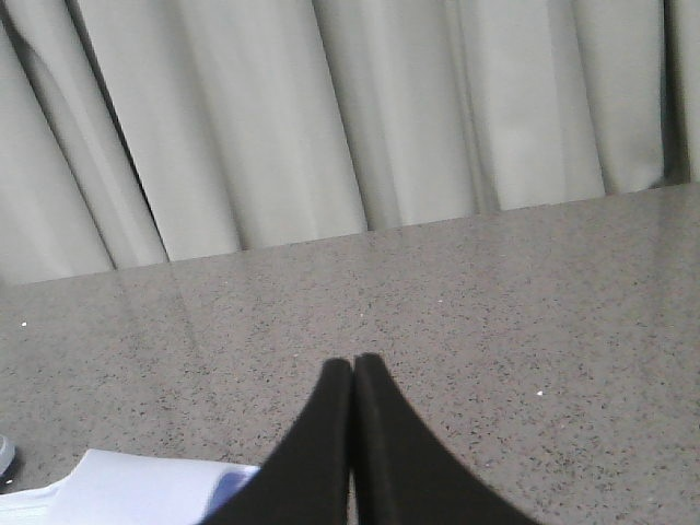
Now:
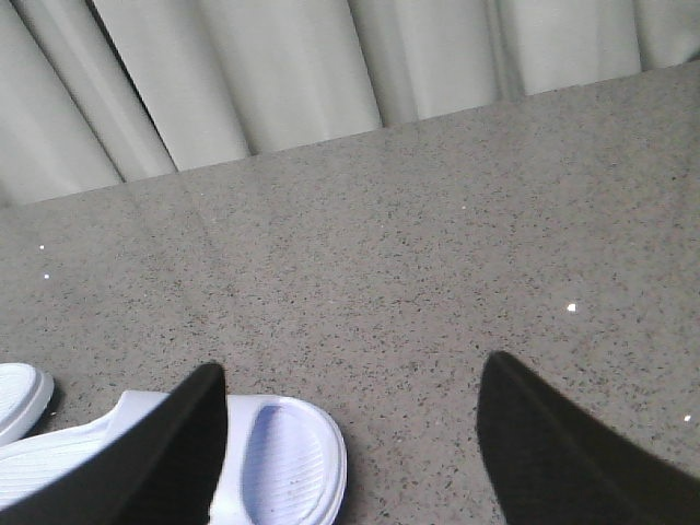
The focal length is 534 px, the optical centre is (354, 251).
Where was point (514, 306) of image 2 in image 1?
[485, 391]
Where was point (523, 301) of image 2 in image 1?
[493, 386]
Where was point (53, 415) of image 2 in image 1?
[8, 483]
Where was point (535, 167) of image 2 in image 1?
[508, 270]
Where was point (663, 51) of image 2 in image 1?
[624, 179]
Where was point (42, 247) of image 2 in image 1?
[24, 324]
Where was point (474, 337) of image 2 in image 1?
[445, 418]
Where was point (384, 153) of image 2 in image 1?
[368, 252]
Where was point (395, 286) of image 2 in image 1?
hidden
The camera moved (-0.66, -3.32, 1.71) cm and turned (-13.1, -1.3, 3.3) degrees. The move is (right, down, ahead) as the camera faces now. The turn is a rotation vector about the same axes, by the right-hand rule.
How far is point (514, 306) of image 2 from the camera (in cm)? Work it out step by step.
Match in image 1: (485, 391)
Lens distortion: small
Without the rotation = (485, 391) rotated by (13.1, 1.3, -3.3) degrees = (498, 258)
Shift in y = 258 - 306 = -48 px
Pixels from centre = 258 - 251 = 7 px
Depth = (focal length * move down - pixels from centre * move ahead) / shift = (534 * (-3.32) - 7 * 1.71) / (-48) = (-1772.88 - 11.97) / (-48) = -1784.85 / (-48) = 37.2 cm
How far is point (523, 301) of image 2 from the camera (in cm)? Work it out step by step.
Match in image 1: (493, 386)
Lens distortion: small
Without the rotation = (493, 386) rotated by (13.1, 1.3, -3.3) degrees = (506, 253)
Shift in y = 253 - 301 = -48 px
Pixels from centre = 253 - 251 = 2 px
Depth = (focal length * move down - pixels from centre * move ahead) / shift = (534 * (-3.32) - 2 * 1.71) / (-48) = (-1772.88 - 3.42) / (-48) = -1776.3 / (-48) = 37.0 cm
